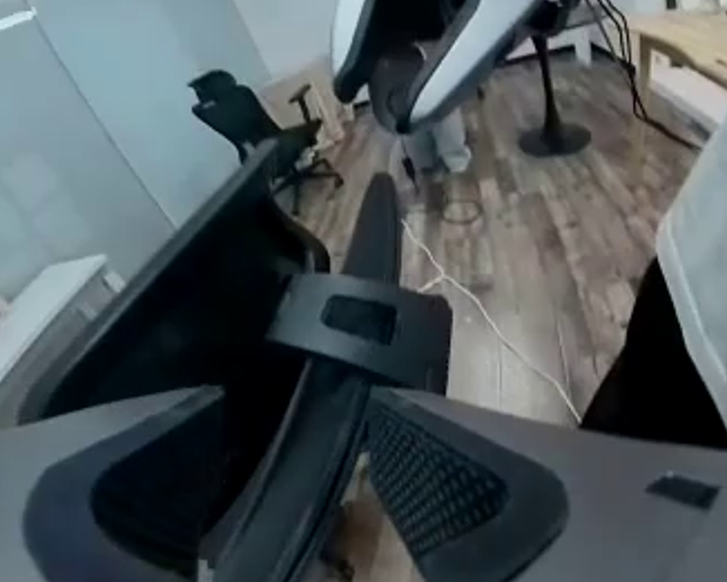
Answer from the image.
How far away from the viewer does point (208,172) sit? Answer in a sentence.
Point (208,172) is at a depth of 2.21 m.
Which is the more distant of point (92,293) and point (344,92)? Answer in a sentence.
In terms of distance to the camera, between point (92,293) and point (344,92) the larger belongs to point (92,293).
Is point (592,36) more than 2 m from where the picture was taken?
Yes
